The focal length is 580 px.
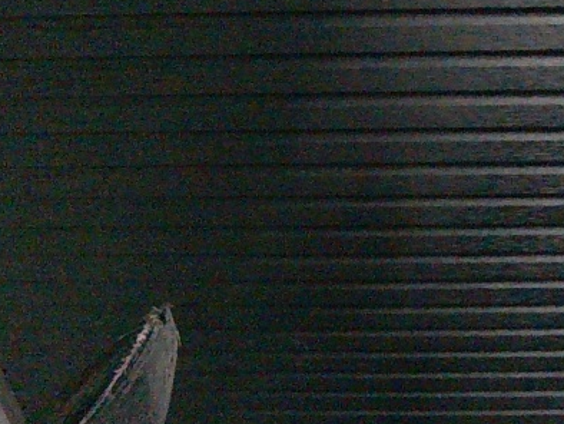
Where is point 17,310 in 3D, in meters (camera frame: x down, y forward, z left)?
(0.070, 0.443, 0.189)

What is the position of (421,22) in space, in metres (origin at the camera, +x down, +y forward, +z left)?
(-0.101, 0.294, -0.074)

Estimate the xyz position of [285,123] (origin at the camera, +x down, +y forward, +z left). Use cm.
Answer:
(-5.2, 33.6, -0.2)

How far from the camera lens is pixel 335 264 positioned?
0.389 metres

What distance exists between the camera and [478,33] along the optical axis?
0.963ft

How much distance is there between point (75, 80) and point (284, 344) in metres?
0.231

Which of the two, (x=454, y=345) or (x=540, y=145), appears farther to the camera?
(x=454, y=345)

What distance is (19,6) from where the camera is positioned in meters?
0.320

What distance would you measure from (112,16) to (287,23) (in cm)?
9.4

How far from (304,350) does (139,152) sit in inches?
7.47

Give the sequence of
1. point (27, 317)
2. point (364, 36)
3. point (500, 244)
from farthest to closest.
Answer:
point (27, 317)
point (500, 244)
point (364, 36)

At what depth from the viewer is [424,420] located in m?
0.469

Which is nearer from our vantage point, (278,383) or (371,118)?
(371,118)

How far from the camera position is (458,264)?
37.7 centimetres

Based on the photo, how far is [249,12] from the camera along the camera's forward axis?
0.303 metres

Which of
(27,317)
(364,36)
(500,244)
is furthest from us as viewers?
(27,317)

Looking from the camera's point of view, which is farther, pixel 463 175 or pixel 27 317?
pixel 27 317

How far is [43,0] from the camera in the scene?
31.6 cm

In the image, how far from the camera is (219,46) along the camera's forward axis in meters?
0.316

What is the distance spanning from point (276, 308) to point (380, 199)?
0.116 m

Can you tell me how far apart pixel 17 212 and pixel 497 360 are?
0.352 m

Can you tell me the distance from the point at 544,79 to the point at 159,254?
267mm

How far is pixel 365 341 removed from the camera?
0.425m
